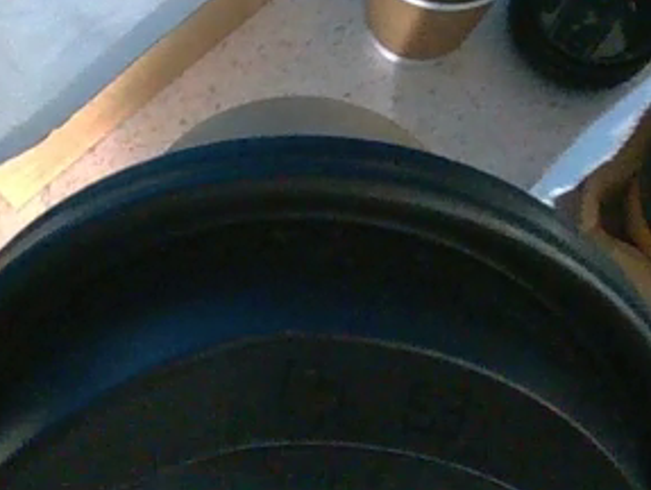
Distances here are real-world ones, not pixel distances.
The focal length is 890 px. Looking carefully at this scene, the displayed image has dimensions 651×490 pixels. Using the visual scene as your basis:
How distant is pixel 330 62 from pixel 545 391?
1.538 feet

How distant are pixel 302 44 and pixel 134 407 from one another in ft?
1.57

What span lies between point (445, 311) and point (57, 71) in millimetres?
464

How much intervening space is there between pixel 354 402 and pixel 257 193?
20 millimetres

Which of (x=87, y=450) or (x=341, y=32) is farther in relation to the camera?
(x=341, y=32)

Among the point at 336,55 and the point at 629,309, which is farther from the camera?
the point at 336,55

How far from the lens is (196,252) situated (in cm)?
7.8

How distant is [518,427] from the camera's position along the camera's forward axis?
0.07 meters

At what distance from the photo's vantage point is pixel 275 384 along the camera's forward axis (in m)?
0.07

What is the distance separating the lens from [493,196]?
0.08 meters

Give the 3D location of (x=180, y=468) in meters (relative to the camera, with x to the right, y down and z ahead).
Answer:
(-0.012, 0.018, 0.070)

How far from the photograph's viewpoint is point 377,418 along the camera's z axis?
69mm

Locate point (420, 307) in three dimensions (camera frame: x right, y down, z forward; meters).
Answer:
(0.008, 0.005, 0.073)

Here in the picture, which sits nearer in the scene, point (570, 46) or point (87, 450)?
point (87, 450)

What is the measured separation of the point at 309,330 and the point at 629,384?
0.04 meters

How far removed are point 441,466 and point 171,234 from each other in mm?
30

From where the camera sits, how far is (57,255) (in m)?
0.08

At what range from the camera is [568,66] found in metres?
0.50

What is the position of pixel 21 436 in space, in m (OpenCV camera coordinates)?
(-0.024, 0.015, 0.070)

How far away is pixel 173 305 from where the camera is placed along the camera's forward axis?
0.07 meters

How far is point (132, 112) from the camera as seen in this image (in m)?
0.51
